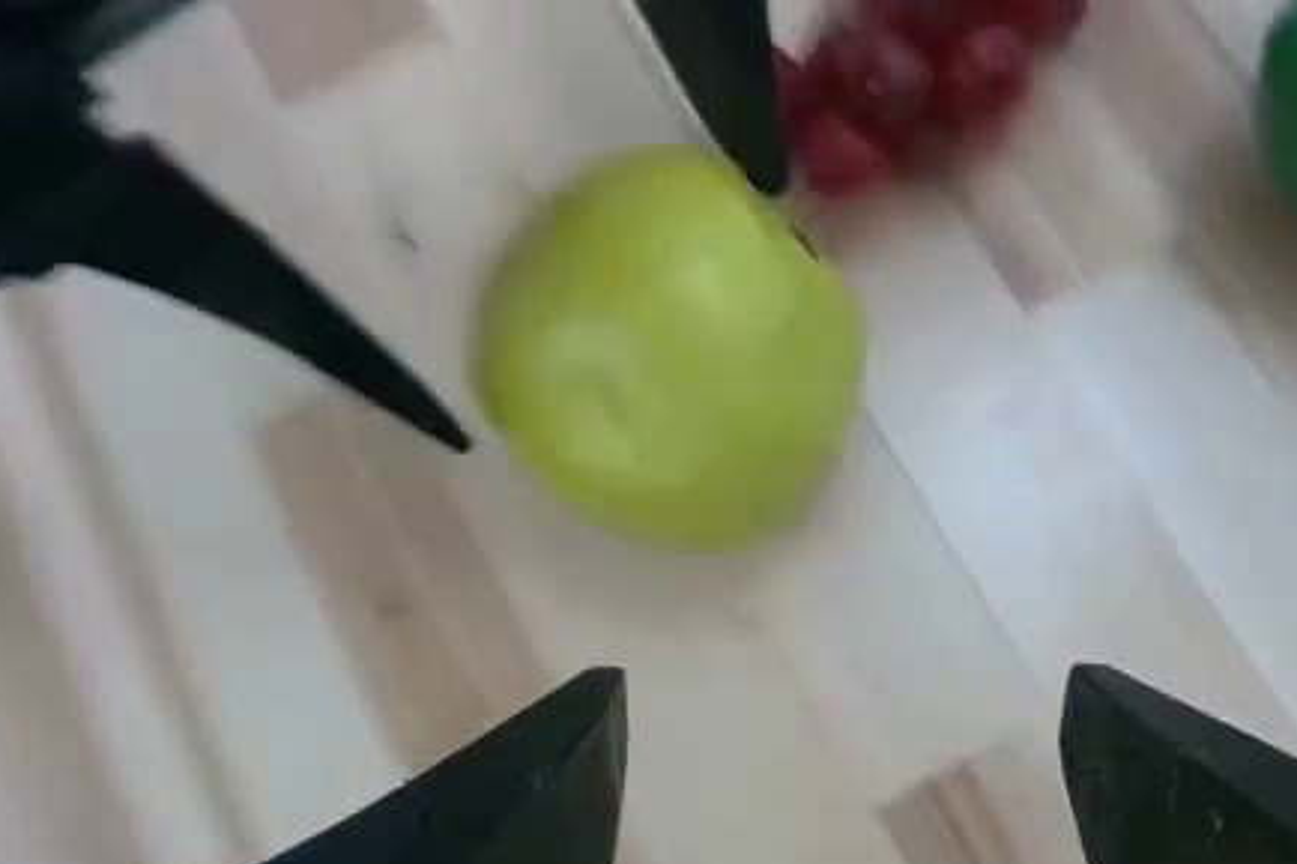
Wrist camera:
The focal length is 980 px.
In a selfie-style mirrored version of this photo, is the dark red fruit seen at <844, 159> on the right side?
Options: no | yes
no
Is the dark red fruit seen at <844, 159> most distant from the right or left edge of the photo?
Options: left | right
left
